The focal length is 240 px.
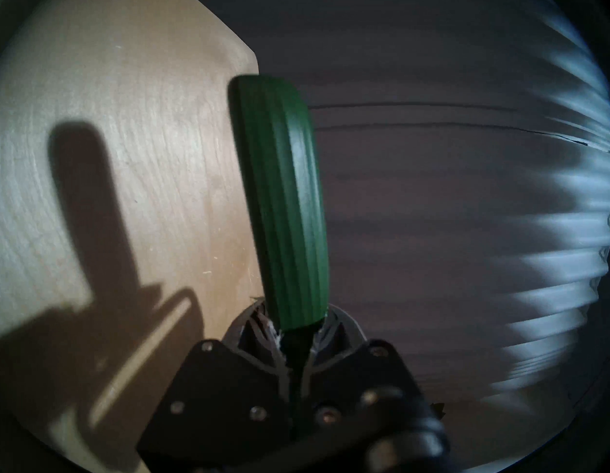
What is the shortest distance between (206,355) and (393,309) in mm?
1317

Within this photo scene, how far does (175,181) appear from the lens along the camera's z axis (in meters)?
0.150

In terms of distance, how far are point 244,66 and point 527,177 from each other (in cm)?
128.6

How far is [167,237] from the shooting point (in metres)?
0.142

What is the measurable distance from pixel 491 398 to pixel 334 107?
2269mm

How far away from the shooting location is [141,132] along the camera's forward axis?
117 millimetres

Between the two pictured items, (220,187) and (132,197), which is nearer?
(132,197)

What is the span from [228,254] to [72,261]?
15.3 centimetres

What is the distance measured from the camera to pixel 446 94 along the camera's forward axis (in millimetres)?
815

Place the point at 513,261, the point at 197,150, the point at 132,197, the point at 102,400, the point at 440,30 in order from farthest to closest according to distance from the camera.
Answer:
the point at 513,261
the point at 440,30
the point at 197,150
the point at 132,197
the point at 102,400

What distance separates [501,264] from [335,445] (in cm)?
147.9

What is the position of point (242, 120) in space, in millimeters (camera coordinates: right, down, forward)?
(-18, -33, 65)

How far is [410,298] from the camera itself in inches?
47.53

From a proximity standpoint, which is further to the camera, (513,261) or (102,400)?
(513,261)

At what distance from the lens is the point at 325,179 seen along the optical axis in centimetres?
101.0

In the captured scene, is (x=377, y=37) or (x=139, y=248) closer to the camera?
(x=139, y=248)

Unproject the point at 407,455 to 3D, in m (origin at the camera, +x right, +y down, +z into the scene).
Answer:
(0.022, 0.046, 0.041)

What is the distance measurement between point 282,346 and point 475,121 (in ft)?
3.748

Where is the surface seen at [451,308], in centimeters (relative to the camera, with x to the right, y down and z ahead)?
(79.2, 38.8, 120.7)

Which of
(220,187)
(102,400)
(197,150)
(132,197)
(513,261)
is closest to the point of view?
(102,400)

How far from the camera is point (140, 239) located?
0.393ft

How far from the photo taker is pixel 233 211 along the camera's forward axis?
24.3cm

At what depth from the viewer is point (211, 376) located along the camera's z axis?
66 mm
